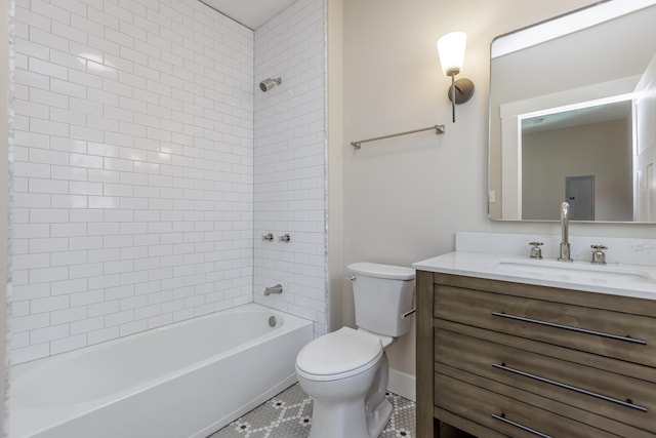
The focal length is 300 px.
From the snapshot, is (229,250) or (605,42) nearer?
(605,42)

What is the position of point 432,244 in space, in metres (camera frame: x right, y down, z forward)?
(0.63, 0.15, 1.78)

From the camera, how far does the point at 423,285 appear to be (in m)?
1.29

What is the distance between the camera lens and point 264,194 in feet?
8.32

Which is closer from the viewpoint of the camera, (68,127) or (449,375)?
(449,375)

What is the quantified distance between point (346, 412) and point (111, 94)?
2.25 m

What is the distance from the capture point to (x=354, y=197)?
216 cm

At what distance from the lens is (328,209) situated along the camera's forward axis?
2107 millimetres

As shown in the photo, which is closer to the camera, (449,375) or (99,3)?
(449,375)

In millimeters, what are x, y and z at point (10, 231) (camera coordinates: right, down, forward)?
(-1276, 49, 1187)

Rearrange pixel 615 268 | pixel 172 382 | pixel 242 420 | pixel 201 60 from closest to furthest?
pixel 615 268, pixel 172 382, pixel 242 420, pixel 201 60

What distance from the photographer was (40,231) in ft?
5.16

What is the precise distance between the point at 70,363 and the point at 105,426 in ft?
1.99

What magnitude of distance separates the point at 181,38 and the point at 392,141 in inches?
66.8

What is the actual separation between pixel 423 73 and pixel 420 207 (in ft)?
2.66

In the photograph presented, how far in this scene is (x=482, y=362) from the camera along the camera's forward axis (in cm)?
115

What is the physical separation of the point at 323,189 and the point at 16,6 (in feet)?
6.18

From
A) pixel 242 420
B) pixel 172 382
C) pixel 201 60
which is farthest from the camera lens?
pixel 201 60

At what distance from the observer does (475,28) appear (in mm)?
1606

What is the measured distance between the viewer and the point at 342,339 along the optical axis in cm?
166

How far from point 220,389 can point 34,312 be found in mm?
1062

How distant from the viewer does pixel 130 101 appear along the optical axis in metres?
1.89

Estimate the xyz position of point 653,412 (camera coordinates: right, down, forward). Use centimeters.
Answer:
(95, 56, 86)
